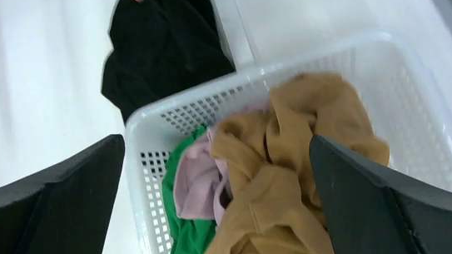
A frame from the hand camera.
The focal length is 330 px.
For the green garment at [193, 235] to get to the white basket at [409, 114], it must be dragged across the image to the right.
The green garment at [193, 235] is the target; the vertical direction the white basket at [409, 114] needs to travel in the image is down.
